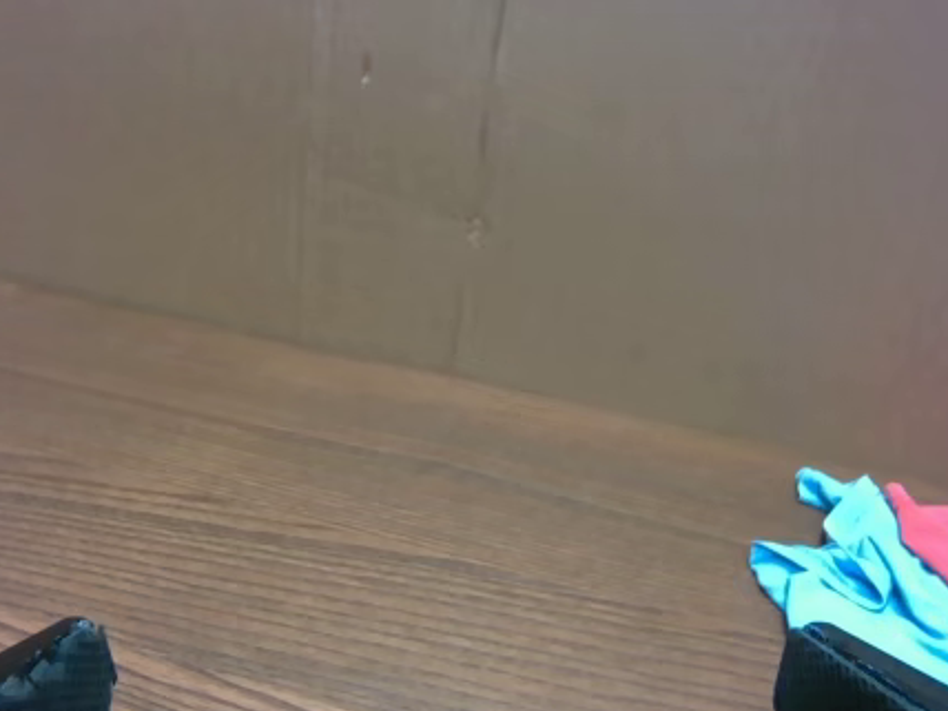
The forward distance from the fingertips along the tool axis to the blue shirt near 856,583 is 26.9 centimeters.
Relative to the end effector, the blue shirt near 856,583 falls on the right.
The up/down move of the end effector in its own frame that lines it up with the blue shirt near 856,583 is 20.6 centimeters down.
